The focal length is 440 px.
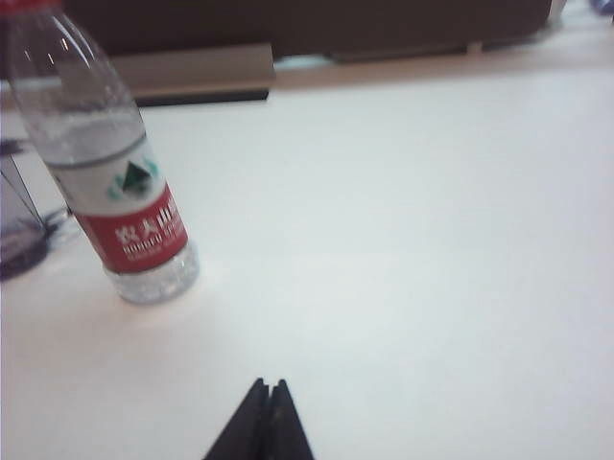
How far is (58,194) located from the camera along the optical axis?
481 millimetres

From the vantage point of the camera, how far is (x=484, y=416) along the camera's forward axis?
239 mm

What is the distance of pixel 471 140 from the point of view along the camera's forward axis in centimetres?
48.6

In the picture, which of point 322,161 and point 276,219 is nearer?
point 276,219

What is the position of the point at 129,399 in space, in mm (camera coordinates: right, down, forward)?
(-113, 105, 270)

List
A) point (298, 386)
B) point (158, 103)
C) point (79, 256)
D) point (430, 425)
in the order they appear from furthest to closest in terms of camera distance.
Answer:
point (158, 103)
point (79, 256)
point (298, 386)
point (430, 425)

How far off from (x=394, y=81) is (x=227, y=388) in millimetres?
522

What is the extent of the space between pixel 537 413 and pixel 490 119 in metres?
0.377

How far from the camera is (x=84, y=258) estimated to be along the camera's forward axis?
38.7 centimetres

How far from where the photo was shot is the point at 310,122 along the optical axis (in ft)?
1.855

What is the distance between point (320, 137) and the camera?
53.0 cm

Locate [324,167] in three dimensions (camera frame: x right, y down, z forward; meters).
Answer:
(0.013, -0.067, 0.472)

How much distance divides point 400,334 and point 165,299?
176 mm

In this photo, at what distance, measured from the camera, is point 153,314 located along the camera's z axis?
12.75 inches

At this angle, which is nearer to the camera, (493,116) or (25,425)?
(25,425)

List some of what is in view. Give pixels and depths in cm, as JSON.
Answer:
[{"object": "bottle", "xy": [116, 183], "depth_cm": 26.5}]

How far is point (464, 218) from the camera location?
378 mm

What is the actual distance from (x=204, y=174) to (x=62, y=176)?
0.230 metres
